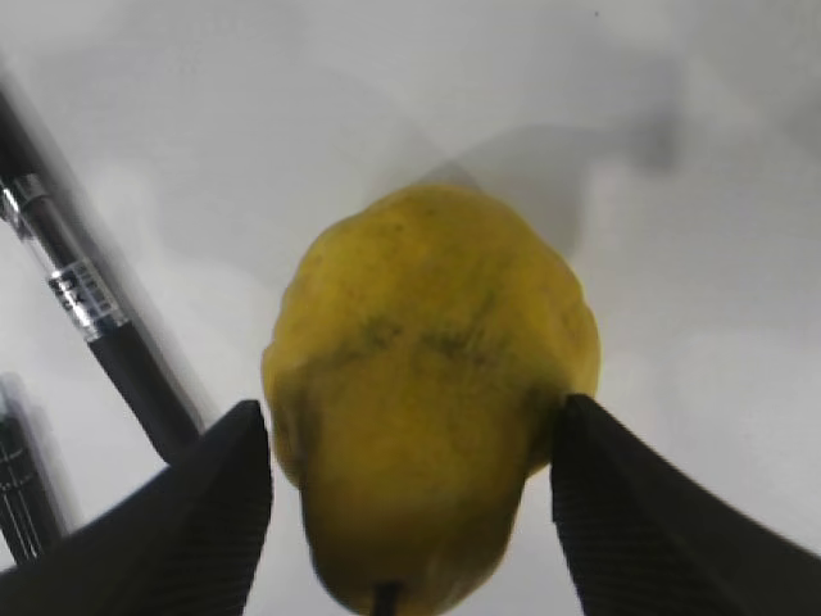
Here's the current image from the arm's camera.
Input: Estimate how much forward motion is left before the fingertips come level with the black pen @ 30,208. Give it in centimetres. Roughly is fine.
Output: around 5 centimetres
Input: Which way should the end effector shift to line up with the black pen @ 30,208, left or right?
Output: left
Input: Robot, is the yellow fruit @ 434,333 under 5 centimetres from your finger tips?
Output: yep
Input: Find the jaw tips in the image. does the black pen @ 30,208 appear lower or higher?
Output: higher
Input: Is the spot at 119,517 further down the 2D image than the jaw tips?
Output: yep
